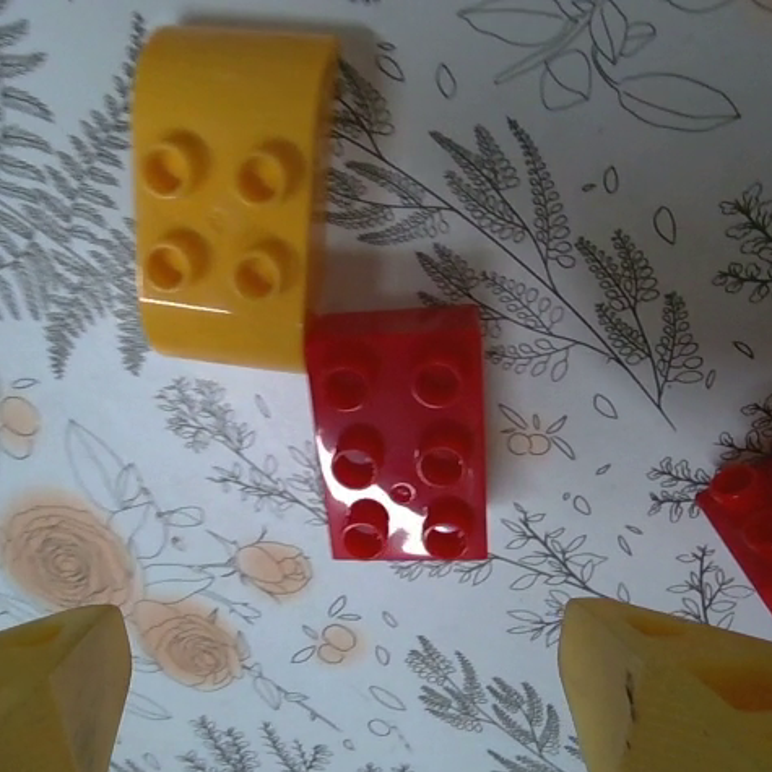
[request] In end-effector terms, how much left/right and up/down until the tool tip points at the yellow four-stud brick at pixel (229, 195)?
A. left by 1.9 centimeters, up by 5.6 centimeters
B. left by 1.9 centimeters, down by 5.6 centimeters
[reply] A. left by 1.9 centimeters, up by 5.6 centimeters
[request] In end-effector terms, how much left/right and up/down until the tool tip points at the red six-stud brick at pixel (397, 429)?
[reply] right by 1.0 centimeters, up by 1.5 centimeters
[request] How much more must the gripper move forward for its fingers to be level with the red six-stud brick at pixel (397, 429)?
A. 1.5 centimeters
B. 3.4 centimeters
[reply] B. 3.4 centimeters
[request] how far forward along the tool axis is the yellow four-stud brick at pixel (229, 195) relative to the finger tips
A. 1.0 centimeters
B. 2.0 centimeters
C. 0.5 centimeters
D. 4.1 centimeters
[reply] D. 4.1 centimeters
